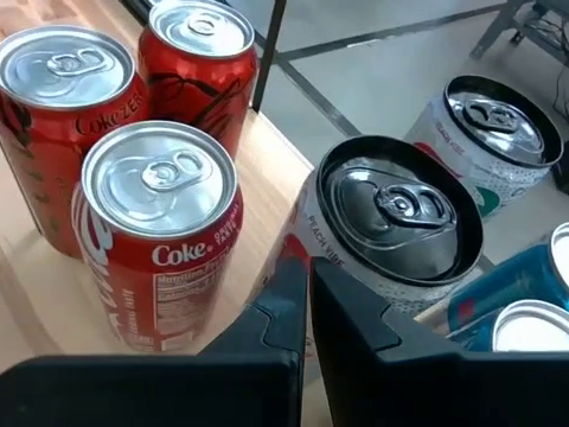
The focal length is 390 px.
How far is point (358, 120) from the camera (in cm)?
184.7
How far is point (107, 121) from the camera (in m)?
0.16
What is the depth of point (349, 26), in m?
2.34
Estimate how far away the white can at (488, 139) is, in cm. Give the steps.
Physical size ≈ 5.2 cm
Edge pixels: (442, 94), (534, 185)
Apparent size = sqrt((534 - 442)^2 + (185 - 94)^2) = 129 px
Depth = focal length * physical size / apparent size = 390 * 5.2 / 129 = 15.7 cm
